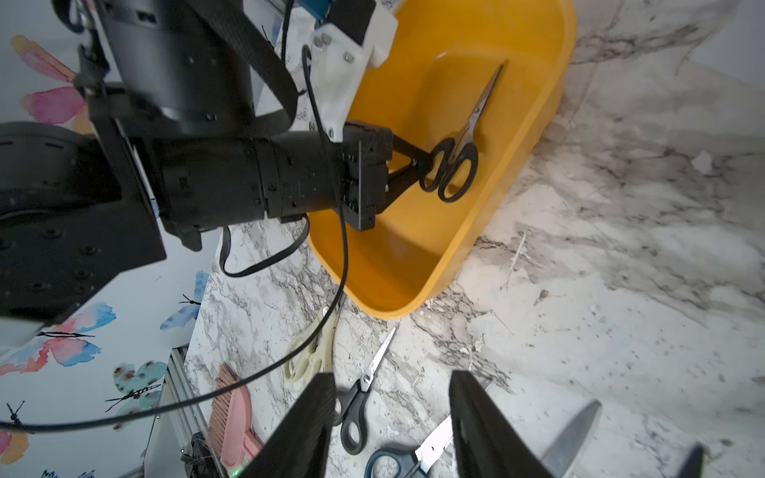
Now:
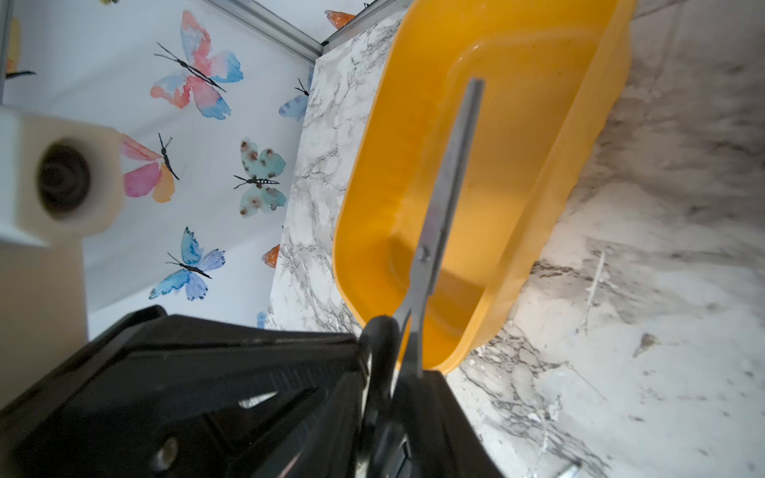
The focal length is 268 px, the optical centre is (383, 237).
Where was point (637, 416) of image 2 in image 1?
[530, 344]
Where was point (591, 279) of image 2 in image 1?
[514, 251]
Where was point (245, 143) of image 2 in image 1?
hidden
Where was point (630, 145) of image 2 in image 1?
[552, 158]
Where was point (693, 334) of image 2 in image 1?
[569, 290]
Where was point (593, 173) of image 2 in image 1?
[526, 174]
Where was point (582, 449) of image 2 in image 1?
[494, 369]
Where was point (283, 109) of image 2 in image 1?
hidden
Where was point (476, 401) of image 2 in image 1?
[422, 342]
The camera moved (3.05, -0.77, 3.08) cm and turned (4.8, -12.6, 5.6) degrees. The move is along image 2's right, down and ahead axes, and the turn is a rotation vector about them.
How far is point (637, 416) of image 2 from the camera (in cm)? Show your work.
Match in image 1: (530, 344)
Lens distortion: small, but non-square pixels can throw off triangulation
Depth ~ 13.6 cm
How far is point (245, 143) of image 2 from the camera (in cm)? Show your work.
Match in image 1: hidden, so can't triangulate
Depth ~ 53.6 cm
